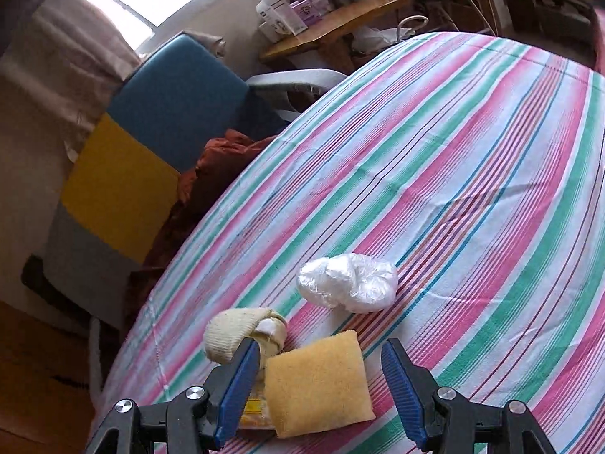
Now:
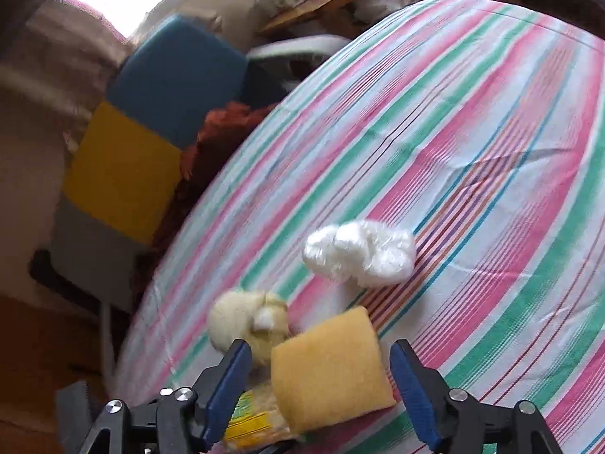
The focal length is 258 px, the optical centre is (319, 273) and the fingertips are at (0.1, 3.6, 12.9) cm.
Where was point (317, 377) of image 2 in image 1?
[309, 390]
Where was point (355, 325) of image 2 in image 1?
[344, 345]
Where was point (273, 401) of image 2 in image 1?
[266, 410]
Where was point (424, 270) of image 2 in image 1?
[405, 298]
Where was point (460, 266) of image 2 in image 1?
[437, 294]
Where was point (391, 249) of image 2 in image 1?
[376, 280]
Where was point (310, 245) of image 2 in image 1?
[304, 274]
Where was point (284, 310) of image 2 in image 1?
[282, 323]
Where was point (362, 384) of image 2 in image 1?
[350, 398]
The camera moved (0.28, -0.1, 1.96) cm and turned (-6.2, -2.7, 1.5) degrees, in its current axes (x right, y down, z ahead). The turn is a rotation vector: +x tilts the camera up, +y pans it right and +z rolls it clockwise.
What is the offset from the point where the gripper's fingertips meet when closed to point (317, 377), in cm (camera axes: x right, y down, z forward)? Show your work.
Match in image 1: (309, 390)
Lens distortion: too large to triangulate
Depth by eye ≈ 13.0 cm
Right of the camera ≈ -0.1 cm
Down from the camera ≈ 5.6 cm
From the fingertips = (right, down, depth) − fingertips = (-0.1, 5.6, 13.0) − (0.1, 3.6, 12.9) = (-0.2, 2.0, 0.1) cm
If I closed now, would that point be between the fingertips? no
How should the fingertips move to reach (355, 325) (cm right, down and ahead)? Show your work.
Match in image 1: (344, 345)
Lens distortion: too large to triangulate
Depth by eye ≈ 13.0 cm
Right of the camera = (x − centre x) × depth / focal length = (355 − 319) × 13.0 / 258 = 1.8 cm
Down from the camera = (y − centre y) × depth / focal length = (325 − 273) × 13.0 / 258 = 2.6 cm
From the fingertips = (right, down, depth) − fingertips = (1.8, 2.6, 13.0) − (0.1, 3.6, 12.9) = (1.7, -1.0, 0.1) cm
If I closed now, would that point be between the fingertips? yes
